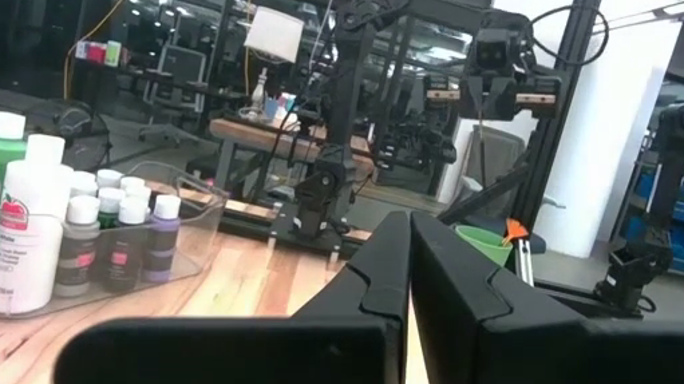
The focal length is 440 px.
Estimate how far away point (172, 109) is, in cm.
388.7
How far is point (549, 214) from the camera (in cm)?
382.4
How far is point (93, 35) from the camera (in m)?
3.778
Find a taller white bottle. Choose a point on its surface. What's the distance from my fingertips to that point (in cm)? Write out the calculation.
Where the fingertips would meet: at (416, 228), depth ≈ 11.0 cm
Taller white bottle: at (35, 194), depth ≈ 37.5 cm
Ahead = object depth − fingertip depth = 37.5 − 11.0 = 26.5 cm
Right of the fingertips ≈ -30.9 cm
Down from the fingertips ≈ 1.8 cm
Distance = √(ahead² + right² + down²) = √(26.5² + (-30.9)² + 1.8²) = 40.7 cm
